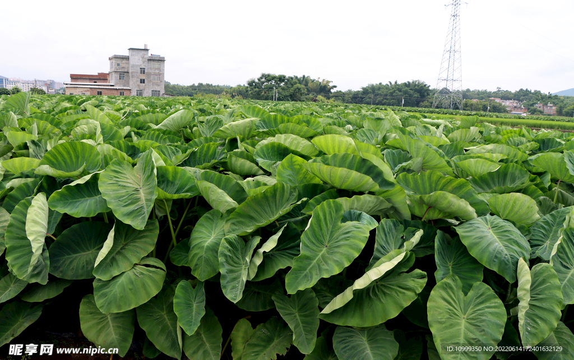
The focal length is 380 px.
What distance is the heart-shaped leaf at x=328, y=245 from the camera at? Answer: 1.54 m from the camera.
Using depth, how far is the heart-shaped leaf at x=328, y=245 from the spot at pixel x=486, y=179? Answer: The distance is about 0.75 m.
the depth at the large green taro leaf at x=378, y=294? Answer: Maybe 1.54 m.
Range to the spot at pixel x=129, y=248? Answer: The camera is 1.59 m from the spot at pixel x=129, y=248.
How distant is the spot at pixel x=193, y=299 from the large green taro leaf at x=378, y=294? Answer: ~0.75 m
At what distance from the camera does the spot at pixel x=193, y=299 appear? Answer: The spot at pixel x=193, y=299 sits about 1.58 m away.
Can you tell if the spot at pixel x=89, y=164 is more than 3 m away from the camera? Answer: no
